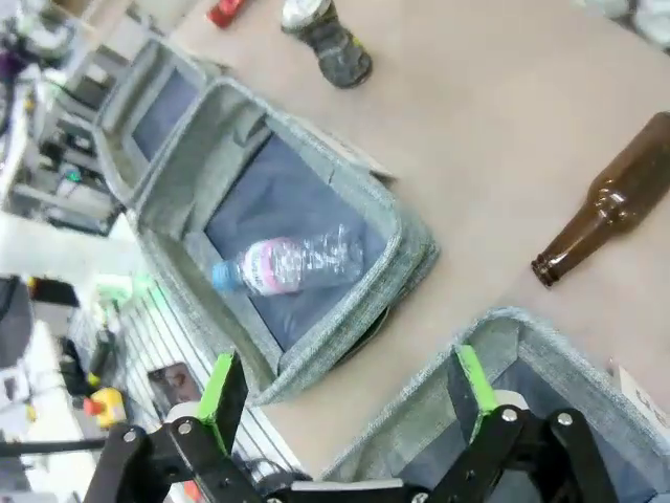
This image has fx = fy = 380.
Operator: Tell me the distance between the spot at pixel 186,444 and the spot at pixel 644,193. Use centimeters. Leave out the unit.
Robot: 32.5
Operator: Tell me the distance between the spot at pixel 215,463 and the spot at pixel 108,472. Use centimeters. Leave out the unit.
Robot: 2.8
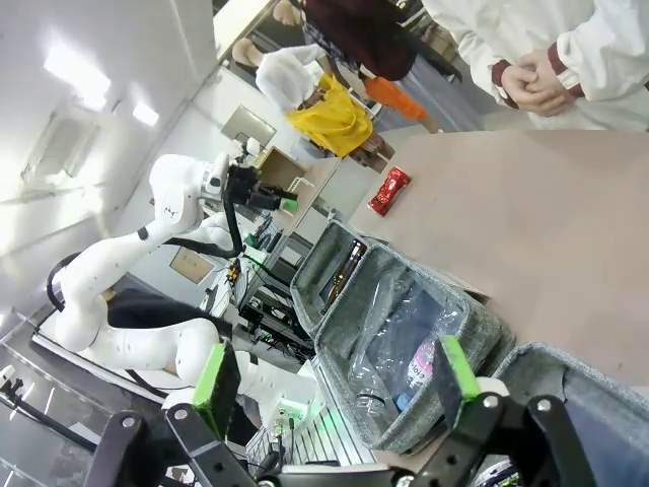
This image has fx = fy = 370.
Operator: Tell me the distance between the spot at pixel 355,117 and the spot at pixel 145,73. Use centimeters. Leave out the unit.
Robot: 225.1
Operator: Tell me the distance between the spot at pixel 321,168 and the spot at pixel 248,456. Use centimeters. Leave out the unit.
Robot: 185.0
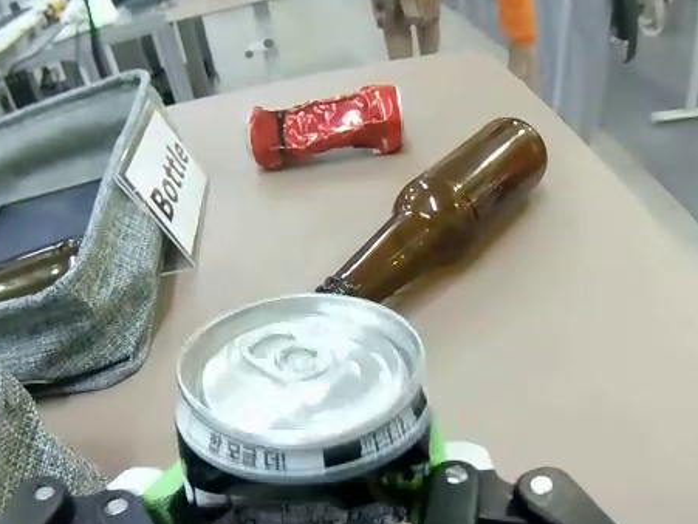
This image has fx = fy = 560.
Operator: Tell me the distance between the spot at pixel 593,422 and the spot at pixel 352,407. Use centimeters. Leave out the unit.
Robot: 18.3
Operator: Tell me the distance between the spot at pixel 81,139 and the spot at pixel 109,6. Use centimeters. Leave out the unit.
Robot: 149.0
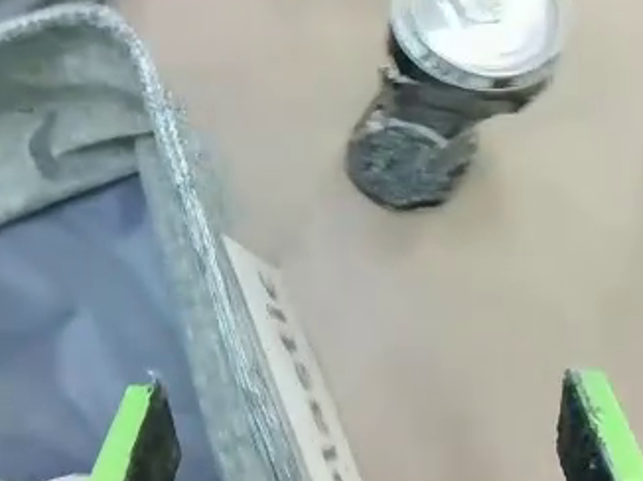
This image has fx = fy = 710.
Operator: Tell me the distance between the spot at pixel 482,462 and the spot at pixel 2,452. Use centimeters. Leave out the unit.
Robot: 20.1
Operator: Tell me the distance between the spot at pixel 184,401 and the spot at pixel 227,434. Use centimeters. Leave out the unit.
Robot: 2.7
